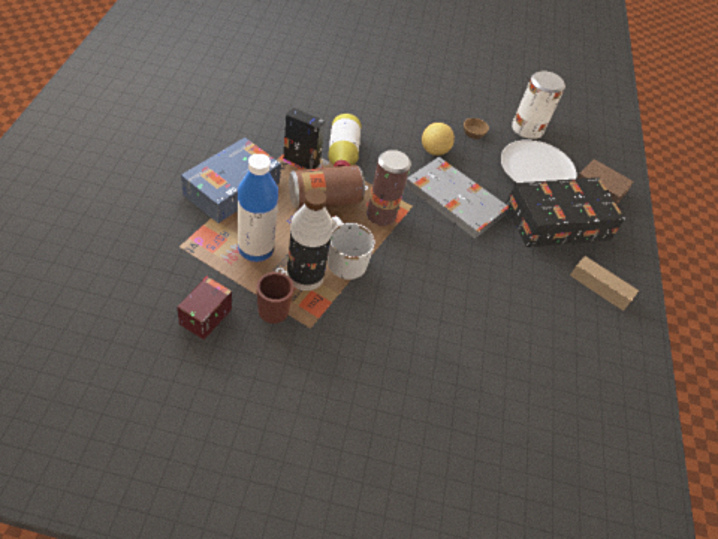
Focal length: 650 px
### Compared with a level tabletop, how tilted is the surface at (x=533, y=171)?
~0°.

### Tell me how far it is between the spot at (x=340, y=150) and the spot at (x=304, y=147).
~6.5cm.

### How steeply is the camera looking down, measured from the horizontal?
~51°.

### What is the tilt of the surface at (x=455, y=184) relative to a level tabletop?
~0°.

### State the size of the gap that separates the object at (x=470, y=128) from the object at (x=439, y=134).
~5.4cm.

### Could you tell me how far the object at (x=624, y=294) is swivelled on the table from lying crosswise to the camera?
~40°.

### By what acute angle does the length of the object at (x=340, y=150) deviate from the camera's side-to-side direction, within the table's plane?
~86°.

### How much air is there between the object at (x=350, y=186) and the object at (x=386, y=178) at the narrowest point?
~1.1cm.

